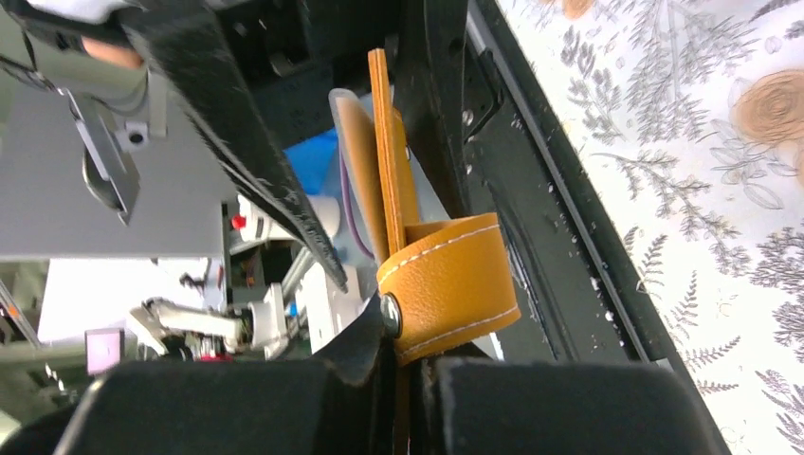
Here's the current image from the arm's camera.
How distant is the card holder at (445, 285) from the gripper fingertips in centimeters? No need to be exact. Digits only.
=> 6
